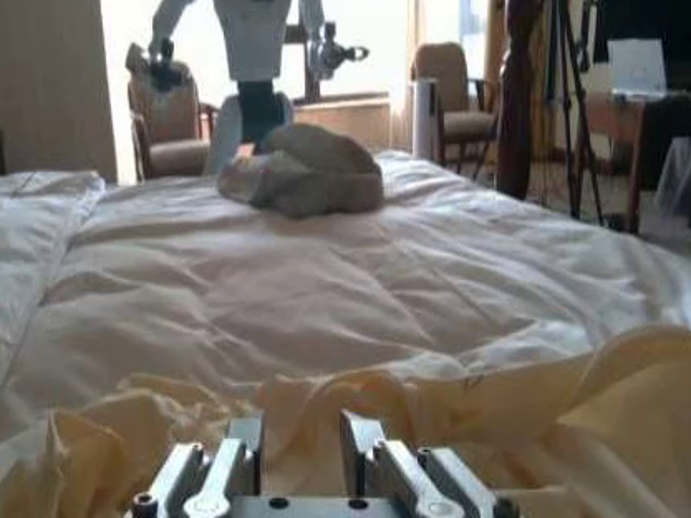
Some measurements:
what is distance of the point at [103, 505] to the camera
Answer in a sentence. It's roughly 43 cm from the lens.
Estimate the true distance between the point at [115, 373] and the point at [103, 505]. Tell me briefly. About 23 cm, straight-line.
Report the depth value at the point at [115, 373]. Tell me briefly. 64 cm, roughly.
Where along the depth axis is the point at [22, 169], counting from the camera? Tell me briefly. Approximately 299 cm.
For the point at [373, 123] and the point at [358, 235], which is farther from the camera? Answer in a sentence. The point at [373, 123] is farther.
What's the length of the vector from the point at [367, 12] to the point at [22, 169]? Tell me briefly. Estimated: 308 cm.
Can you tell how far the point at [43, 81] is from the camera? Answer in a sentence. It's roughly 298 cm from the lens.
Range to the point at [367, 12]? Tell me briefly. 486 cm from the camera.
